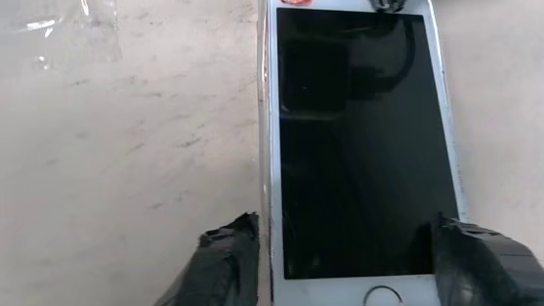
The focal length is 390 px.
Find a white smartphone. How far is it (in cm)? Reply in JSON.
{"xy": [363, 270], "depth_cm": 10.0}
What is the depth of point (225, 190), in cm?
11.8
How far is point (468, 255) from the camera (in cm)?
7.9
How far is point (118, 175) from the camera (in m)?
0.12
